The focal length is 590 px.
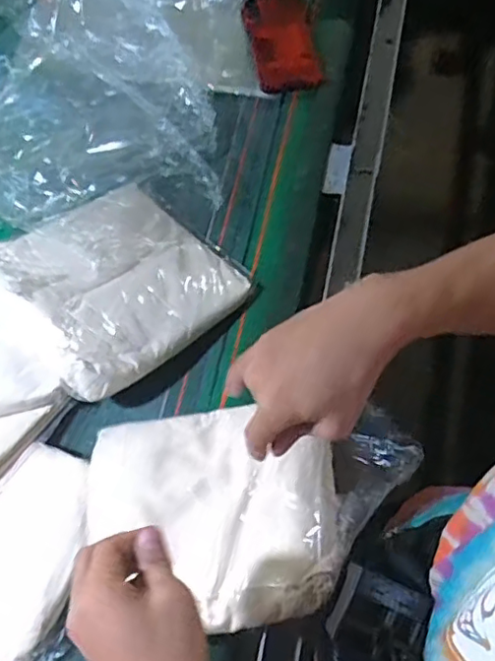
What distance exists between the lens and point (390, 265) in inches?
68.97

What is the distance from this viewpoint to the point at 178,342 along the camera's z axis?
627 millimetres

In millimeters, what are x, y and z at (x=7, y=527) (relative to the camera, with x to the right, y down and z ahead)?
(-229, 189, 541)

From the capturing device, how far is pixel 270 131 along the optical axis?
2.575 ft

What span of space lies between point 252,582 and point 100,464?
0.193m

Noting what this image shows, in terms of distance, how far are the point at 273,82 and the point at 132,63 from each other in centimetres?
18.0

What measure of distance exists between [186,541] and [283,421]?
198 millimetres

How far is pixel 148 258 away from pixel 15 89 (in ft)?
1.016

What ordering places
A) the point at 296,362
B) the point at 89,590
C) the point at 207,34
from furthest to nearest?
the point at 207,34 > the point at 296,362 > the point at 89,590

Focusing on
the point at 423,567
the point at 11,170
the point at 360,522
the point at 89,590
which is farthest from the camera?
the point at 11,170

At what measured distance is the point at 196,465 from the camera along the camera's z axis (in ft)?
1.814

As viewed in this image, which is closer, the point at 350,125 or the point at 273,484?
the point at 273,484

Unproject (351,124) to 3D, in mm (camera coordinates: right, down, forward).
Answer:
(130, -252, 785)

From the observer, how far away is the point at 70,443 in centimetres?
61.2

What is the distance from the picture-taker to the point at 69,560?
0.517m

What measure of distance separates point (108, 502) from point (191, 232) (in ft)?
1.076

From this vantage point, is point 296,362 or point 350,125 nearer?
point 296,362

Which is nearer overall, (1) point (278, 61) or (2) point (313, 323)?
(2) point (313, 323)

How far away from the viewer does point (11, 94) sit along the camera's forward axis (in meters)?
0.775

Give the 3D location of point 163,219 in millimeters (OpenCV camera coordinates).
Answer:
(-95, -122, 694)

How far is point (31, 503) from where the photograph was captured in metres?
0.554

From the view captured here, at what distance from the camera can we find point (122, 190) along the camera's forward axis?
2.367 ft

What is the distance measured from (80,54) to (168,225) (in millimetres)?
265
